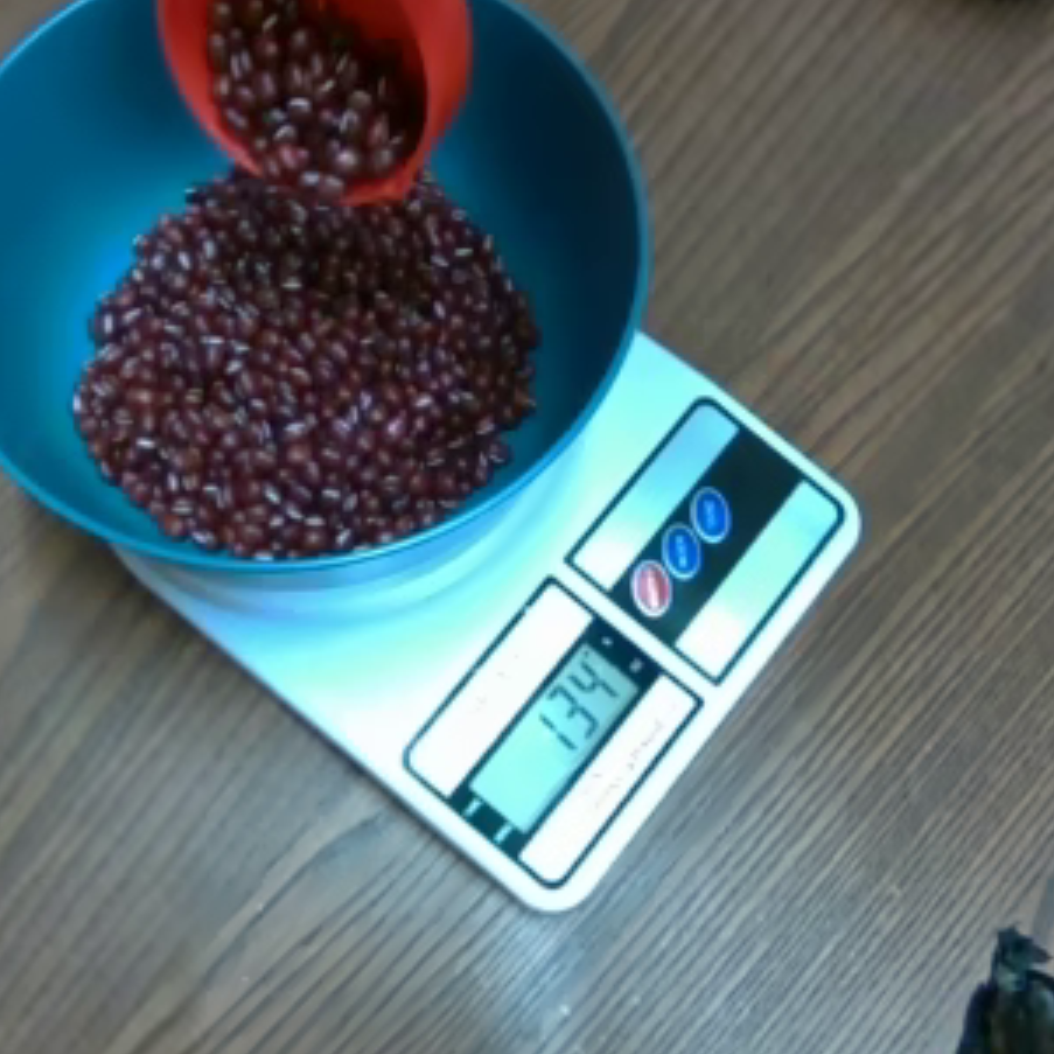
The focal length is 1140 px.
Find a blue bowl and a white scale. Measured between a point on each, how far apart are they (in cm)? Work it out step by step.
Blue bowl: pixel (75, 155), depth ~ 29.8 cm
White scale: pixel (519, 663), depth ~ 31.2 cm
Gap across the image ~ 17.9 cm
Depth gap = 31.2 - 29.8 = 1.4 cm
Distance = sqrt(gap across the image**2 + depth gap**2) = sqrt(17.9**2 + 1.4**2) = 18.0 cm
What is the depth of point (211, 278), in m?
0.312
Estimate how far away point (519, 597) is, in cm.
31.6
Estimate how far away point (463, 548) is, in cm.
29.5
